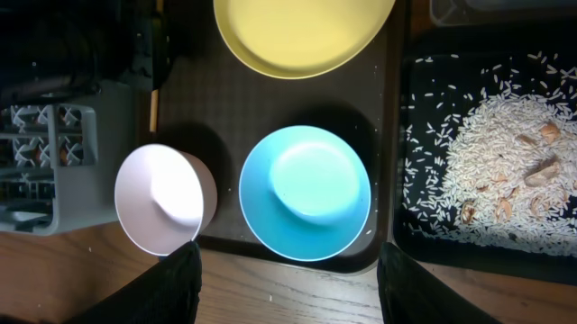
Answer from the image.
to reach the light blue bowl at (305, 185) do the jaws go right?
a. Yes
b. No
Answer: a. Yes
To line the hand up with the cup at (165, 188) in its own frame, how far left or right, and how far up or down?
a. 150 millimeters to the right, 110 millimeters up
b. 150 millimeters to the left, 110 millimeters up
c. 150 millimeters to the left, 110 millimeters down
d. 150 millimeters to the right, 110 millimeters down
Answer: c. 150 millimeters to the left, 110 millimeters down
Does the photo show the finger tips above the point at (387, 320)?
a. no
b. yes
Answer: b. yes
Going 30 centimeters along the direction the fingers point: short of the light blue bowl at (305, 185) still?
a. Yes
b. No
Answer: b. No
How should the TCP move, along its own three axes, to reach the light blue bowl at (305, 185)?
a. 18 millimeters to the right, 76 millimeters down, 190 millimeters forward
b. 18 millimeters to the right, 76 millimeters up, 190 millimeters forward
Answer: a. 18 millimeters to the right, 76 millimeters down, 190 millimeters forward
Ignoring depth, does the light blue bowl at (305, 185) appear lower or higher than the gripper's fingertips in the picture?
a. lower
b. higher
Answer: b. higher
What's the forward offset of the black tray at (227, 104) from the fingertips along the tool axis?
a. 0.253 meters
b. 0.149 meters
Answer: a. 0.253 meters
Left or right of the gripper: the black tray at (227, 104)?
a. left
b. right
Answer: a. left
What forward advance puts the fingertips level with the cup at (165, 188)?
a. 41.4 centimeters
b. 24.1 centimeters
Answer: b. 24.1 centimeters
